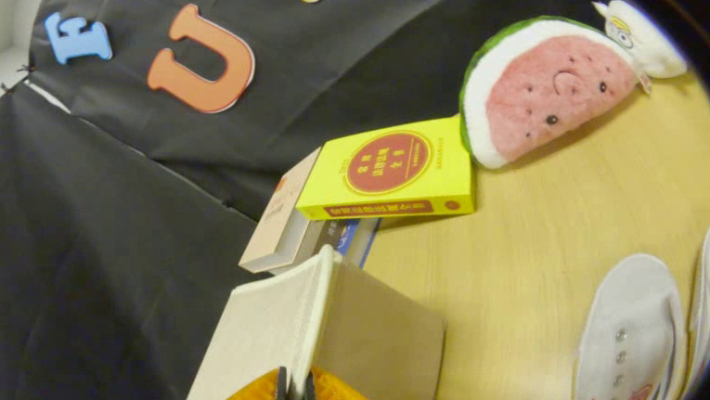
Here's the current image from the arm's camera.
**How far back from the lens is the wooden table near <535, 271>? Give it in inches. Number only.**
9.6

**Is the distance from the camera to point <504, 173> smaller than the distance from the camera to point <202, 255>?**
yes

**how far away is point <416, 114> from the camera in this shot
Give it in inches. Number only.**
25.7

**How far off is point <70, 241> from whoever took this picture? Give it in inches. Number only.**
26.2

